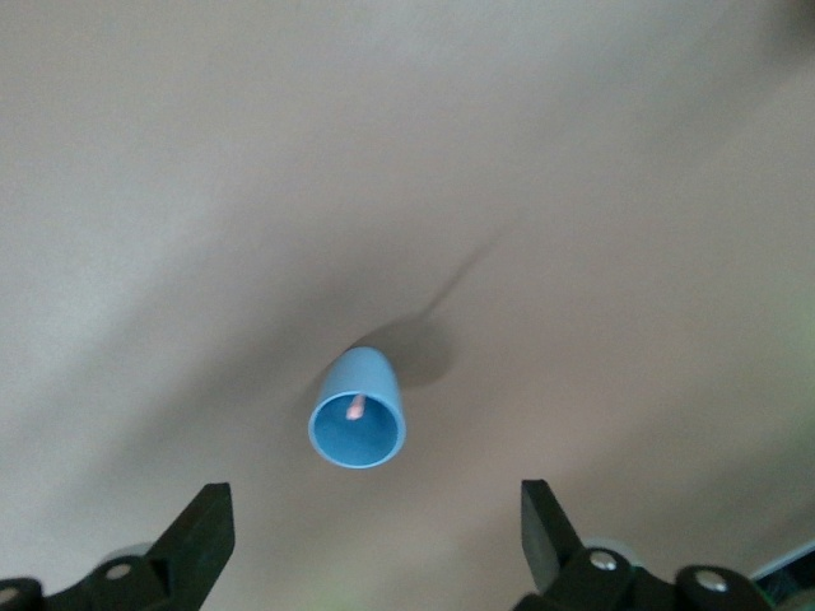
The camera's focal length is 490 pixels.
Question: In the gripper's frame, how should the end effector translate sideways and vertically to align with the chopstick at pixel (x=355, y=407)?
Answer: Move 3.9 centimetres to the left and 7.2 centimetres down.

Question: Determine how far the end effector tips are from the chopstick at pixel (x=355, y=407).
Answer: Something like 31.4 centimetres.

